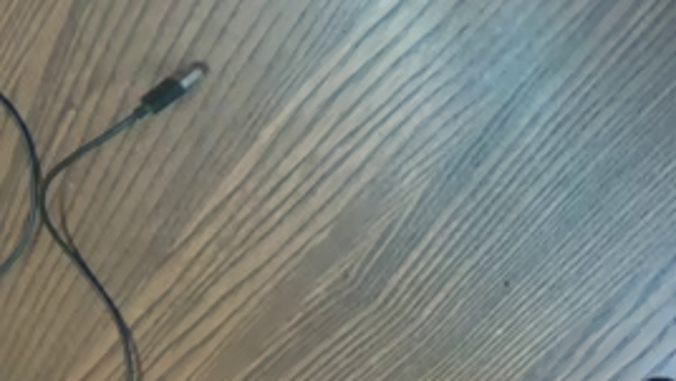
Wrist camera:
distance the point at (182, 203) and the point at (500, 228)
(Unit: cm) About 15.5 centimetres
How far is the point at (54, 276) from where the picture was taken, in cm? About 45.2 centimetres
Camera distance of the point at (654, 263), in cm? About 36.6 centimetres
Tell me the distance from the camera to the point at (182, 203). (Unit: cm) About 41.4 centimetres
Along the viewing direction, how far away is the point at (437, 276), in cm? About 39.2 centimetres
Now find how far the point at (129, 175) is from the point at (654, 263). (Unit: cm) About 24.7 centimetres
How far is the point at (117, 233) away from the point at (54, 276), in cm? About 5.3 centimetres
